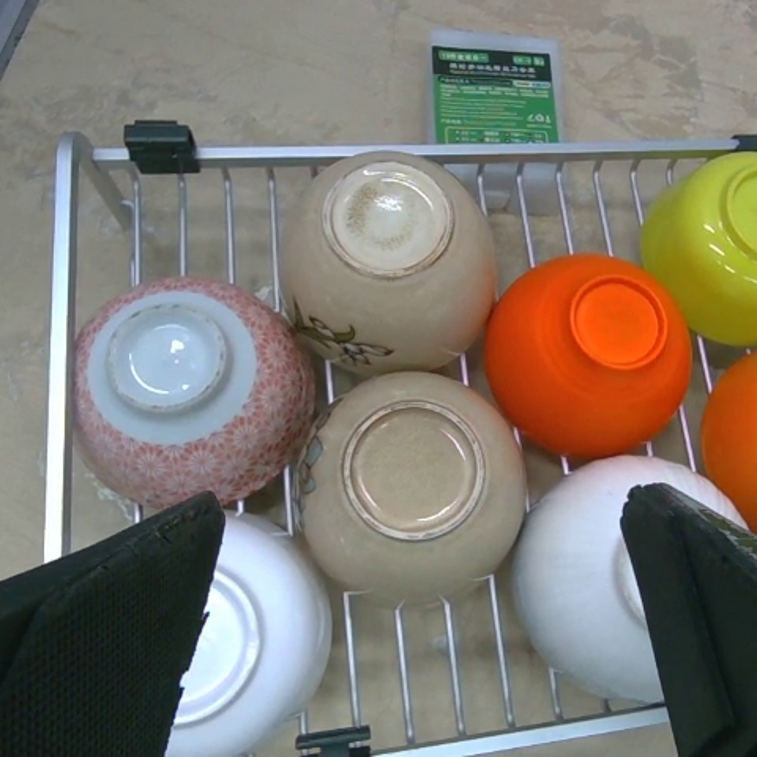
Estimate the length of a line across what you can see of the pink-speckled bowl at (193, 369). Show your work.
Real size ≈ 10.0 cm
Opposite edges: (74, 392), (314, 392)
Size in the image = 314 − 74 = 240 px
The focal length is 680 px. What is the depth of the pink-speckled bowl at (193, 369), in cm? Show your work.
Distance from the camera = focal length × real size ÷ size in the image = 680 × 10.0 ÷ 240 = 28.3 cm
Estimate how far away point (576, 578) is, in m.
0.29
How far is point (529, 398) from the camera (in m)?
0.33
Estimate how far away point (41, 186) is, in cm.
39.8
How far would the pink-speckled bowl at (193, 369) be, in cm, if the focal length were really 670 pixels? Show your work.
Distance from the camera = focal length × real size ÷ size in the image = 670 × 10.0 ÷ 240 = 27.9 cm
